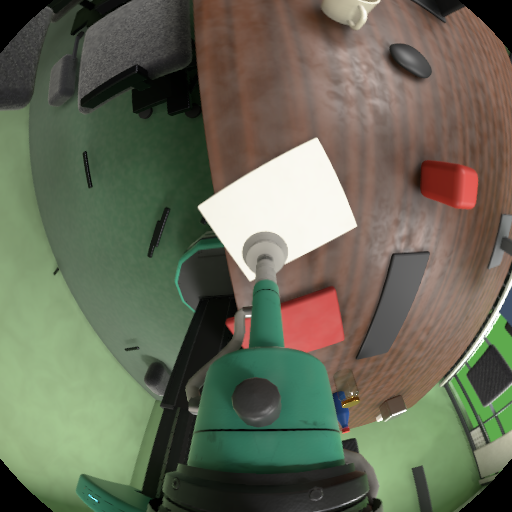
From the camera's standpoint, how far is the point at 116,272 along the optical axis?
4.383ft

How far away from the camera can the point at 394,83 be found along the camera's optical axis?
205mm

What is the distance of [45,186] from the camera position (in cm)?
98.0

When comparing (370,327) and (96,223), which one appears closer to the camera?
(370,327)

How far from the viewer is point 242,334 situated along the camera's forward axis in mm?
99

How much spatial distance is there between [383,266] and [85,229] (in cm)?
187.3

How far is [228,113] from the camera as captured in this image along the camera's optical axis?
0.863ft

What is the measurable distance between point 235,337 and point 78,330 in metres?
2.61

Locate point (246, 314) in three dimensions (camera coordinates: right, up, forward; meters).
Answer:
(-0.006, -0.035, 0.114)

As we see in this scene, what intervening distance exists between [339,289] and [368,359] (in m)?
0.37

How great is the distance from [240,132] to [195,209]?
35.41 inches

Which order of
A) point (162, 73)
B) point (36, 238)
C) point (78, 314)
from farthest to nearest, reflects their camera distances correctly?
point (78, 314) → point (36, 238) → point (162, 73)

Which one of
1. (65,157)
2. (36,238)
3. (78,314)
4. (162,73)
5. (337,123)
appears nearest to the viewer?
(337,123)

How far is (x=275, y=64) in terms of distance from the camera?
0.22m

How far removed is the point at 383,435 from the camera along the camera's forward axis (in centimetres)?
153.9

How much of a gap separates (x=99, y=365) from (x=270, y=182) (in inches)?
112.58

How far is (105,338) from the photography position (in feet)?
5.88

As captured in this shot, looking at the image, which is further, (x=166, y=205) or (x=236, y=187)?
(x=166, y=205)

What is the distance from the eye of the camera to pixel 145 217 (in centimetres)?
113.3

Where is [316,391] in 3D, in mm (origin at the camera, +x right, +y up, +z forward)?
(19, -42, 49)

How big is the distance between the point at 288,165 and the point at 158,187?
1029mm

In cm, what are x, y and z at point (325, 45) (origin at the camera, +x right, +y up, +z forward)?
(12.4, 37.6, 18.8)
